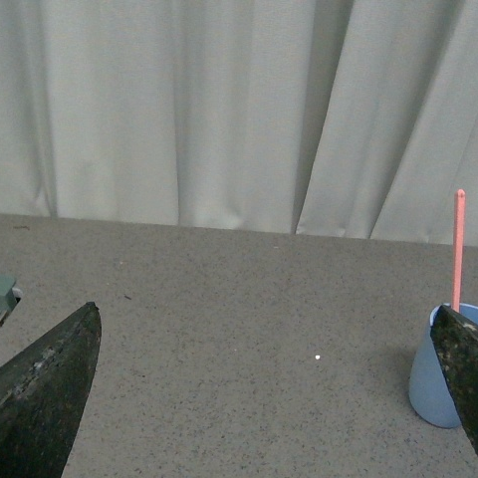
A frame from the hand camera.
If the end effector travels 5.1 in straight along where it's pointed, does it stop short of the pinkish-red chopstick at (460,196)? yes
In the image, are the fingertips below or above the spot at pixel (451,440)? above
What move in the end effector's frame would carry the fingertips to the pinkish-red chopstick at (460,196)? 18.2 cm right, 5.7 cm down and 21.9 cm forward
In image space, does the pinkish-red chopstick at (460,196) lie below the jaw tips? no
